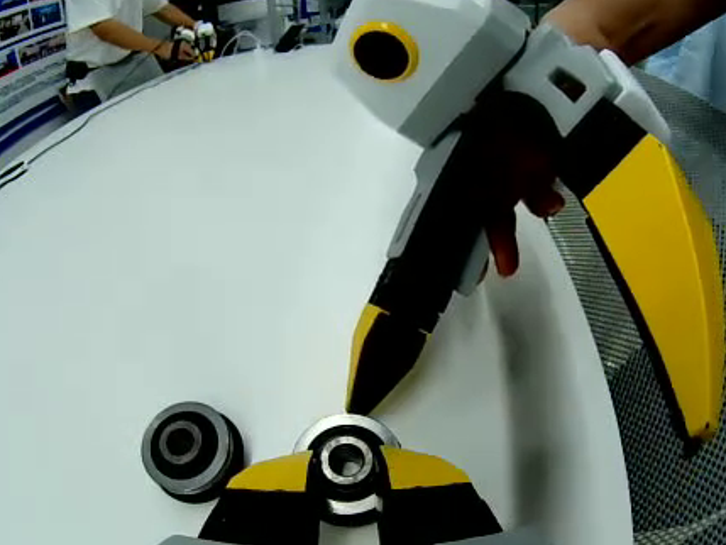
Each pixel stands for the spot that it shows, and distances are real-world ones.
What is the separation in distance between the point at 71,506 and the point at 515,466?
208mm

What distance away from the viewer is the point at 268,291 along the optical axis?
0.685 feet

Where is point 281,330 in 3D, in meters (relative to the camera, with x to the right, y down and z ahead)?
(-0.043, 0.031, 0.187)

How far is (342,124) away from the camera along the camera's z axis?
0.432 meters

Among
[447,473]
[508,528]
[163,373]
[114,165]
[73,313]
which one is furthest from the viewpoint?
[114,165]

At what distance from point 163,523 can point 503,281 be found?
0.226m

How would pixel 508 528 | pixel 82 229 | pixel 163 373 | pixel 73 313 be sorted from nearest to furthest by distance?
1. pixel 508 528
2. pixel 163 373
3. pixel 73 313
4. pixel 82 229

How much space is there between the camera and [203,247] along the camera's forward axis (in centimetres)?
24.3

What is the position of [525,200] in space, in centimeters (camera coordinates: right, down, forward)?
(8.9, -4.0, 17.9)

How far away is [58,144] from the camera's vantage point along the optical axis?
58.9 cm

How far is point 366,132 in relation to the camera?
0.404 meters

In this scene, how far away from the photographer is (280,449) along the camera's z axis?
0.137 metres

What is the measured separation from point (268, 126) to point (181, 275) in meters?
0.296

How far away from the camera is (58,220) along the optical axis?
0.296 metres

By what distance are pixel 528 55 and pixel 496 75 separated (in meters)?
0.016

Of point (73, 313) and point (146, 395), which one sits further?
point (73, 313)

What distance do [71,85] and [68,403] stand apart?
1499 mm

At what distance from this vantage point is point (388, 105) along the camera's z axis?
141 millimetres

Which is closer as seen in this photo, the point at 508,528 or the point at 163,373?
the point at 508,528

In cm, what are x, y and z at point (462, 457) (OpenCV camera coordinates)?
(4.4, 7.8, 13.4)

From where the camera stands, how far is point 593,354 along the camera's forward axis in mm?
170

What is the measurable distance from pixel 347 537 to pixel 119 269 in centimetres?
23.9

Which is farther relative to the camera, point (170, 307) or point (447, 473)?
point (170, 307)
